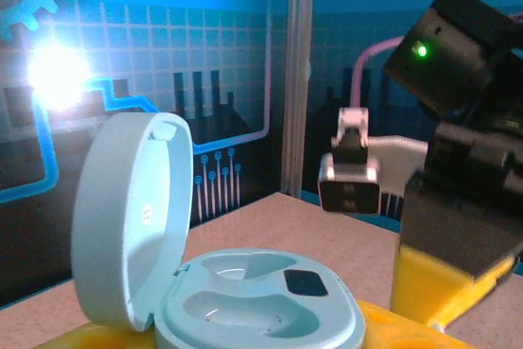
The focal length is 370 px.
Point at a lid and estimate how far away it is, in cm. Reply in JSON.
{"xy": [138, 149], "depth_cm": 5.7}
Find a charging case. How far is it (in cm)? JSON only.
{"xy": [225, 343], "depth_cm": 5.4}
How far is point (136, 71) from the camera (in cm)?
59.5
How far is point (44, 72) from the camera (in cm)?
50.1
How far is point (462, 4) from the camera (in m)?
0.237
